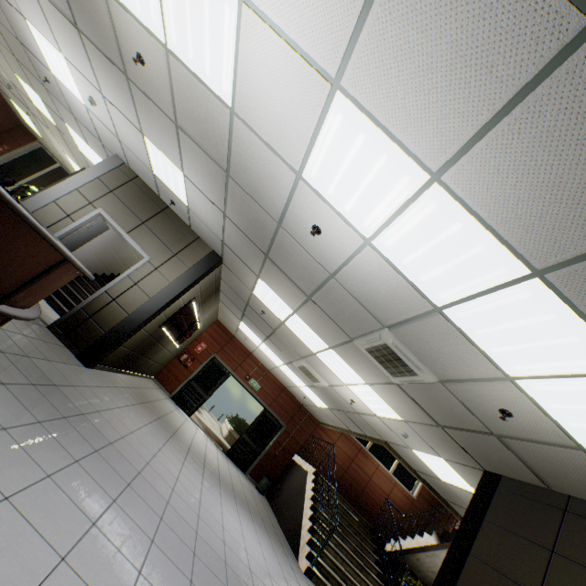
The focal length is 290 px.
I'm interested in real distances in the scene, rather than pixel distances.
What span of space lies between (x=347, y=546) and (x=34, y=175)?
693 inches

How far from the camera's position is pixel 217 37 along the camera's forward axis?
2.60m

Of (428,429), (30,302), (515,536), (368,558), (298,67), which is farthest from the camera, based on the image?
(368,558)

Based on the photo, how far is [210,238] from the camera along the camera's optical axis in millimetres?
6254

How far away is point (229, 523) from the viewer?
4836mm

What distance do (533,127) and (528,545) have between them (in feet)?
15.5

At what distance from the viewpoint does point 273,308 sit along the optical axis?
6492mm

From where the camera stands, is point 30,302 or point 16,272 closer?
point 16,272

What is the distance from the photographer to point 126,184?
6.58 m

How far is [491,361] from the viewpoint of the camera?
9.87 ft

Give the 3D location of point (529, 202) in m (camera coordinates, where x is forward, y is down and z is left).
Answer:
(1.83, -0.56, -1.48)

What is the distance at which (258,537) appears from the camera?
221 inches

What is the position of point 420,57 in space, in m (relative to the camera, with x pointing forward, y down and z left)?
(1.71, -1.38, -0.75)

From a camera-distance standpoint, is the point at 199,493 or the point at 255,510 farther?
the point at 255,510

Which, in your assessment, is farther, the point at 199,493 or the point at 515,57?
the point at 199,493

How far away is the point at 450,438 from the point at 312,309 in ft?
10.1

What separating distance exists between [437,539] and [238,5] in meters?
11.7

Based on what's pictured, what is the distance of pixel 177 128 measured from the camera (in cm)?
416

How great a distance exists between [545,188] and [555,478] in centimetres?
385

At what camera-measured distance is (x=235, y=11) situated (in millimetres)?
2316

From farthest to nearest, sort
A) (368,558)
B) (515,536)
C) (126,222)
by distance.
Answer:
(368,558) > (126,222) > (515,536)

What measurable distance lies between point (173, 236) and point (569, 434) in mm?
7005

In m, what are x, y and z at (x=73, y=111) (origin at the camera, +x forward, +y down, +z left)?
(6.76, -4.19, 5.06)
